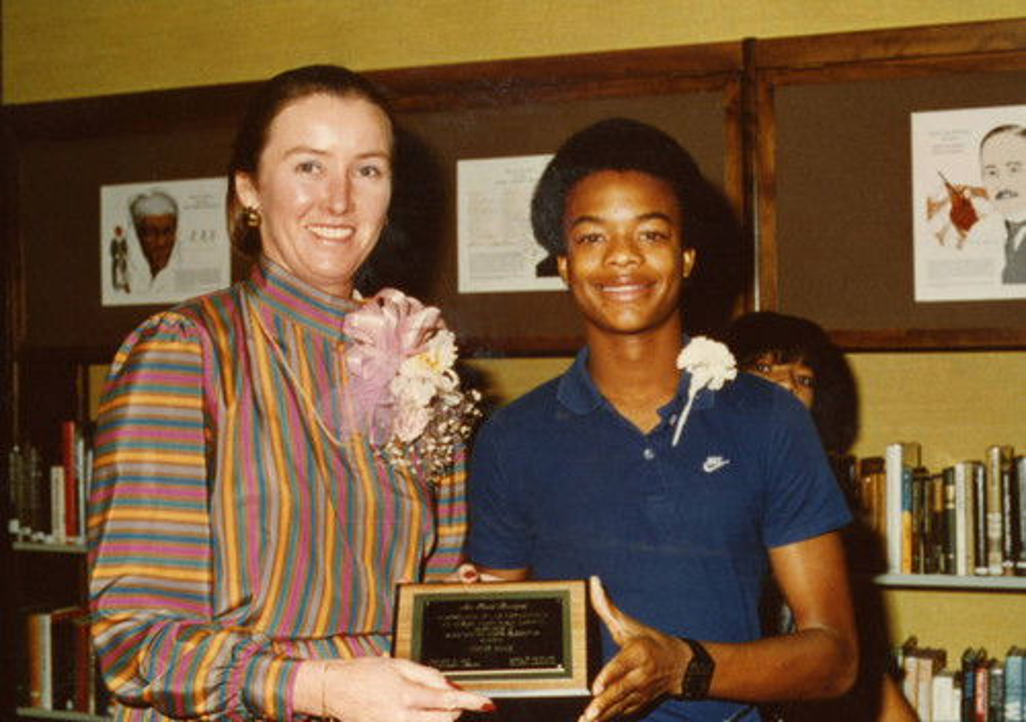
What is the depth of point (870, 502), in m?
2.668
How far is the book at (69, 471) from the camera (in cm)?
325.2
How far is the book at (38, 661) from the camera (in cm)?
330.3
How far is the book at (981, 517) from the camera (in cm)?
258.6
